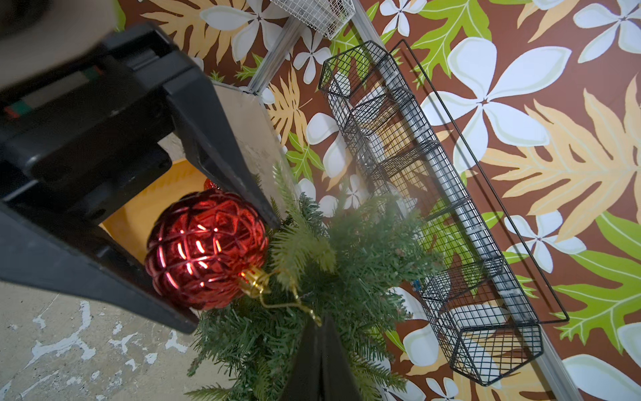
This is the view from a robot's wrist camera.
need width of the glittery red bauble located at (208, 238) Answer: approximately 4.2 cm
